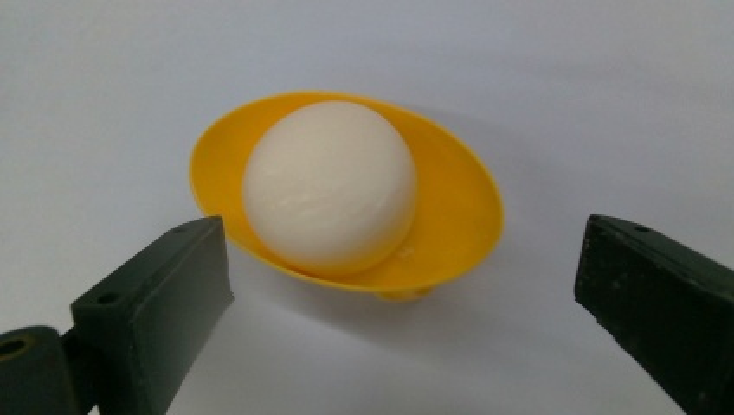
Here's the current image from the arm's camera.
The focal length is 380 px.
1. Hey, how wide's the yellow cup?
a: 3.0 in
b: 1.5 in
a
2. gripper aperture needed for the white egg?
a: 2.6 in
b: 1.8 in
a
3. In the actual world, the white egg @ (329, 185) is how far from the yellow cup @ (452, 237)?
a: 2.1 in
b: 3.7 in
a
